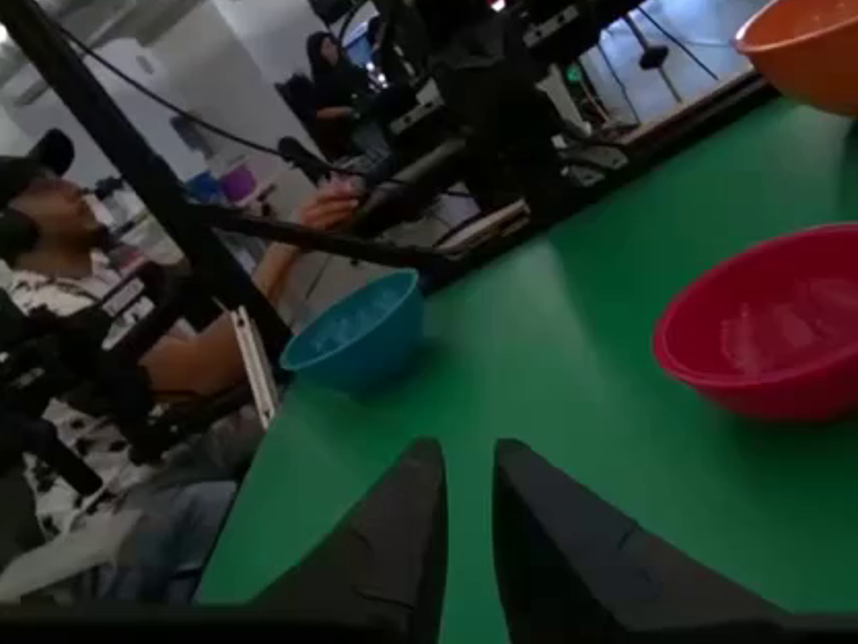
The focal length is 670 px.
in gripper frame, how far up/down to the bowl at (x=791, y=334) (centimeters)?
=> Go 5.4 centimeters down.
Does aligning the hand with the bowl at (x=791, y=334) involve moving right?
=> Yes.
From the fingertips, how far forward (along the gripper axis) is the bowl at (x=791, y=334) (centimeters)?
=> 21.4 centimeters or so.
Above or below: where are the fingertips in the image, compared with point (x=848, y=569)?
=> The fingertips appear above point (x=848, y=569) in the image.
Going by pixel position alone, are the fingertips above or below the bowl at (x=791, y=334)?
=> The fingertips appear below the bowl at (x=791, y=334) in the picture.
